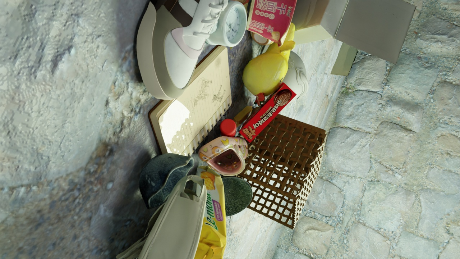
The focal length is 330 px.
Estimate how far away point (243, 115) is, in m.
0.86
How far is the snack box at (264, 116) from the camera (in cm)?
81.2
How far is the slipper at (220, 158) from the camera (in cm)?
74.9
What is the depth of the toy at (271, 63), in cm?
79.0
